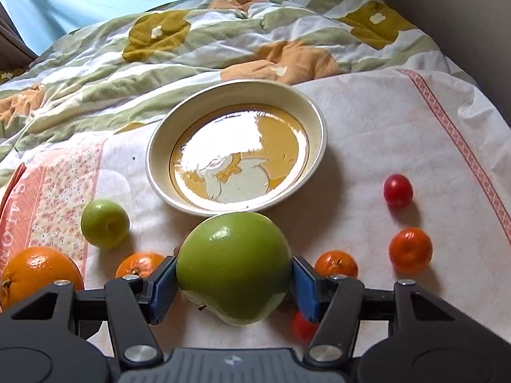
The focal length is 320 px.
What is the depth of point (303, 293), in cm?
10.9
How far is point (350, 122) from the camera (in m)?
0.358
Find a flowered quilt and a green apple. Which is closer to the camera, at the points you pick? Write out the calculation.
Flowered quilt: pixel (303, 23), depth ≈ 78.6 cm
Green apple: pixel (235, 262), depth ≈ 11.5 cm
Compare the depths: 11.5 < 78.6
Closer: green apple
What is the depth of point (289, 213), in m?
0.308
